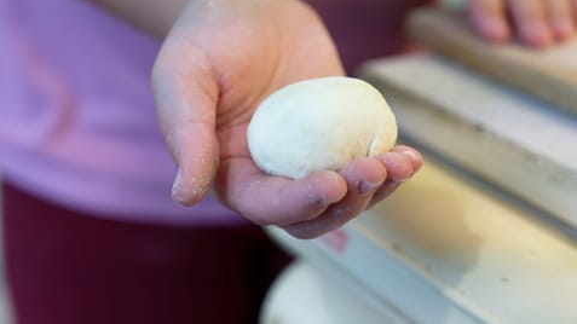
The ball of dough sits 52.1 cm from the camera.
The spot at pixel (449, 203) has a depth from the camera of 56.7 cm.
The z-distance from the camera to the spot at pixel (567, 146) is 56.7 cm.
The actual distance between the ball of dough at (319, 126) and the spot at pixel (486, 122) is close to 10.5 cm.
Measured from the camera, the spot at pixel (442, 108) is 60.8 cm away.
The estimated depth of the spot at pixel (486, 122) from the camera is 59.1 cm.
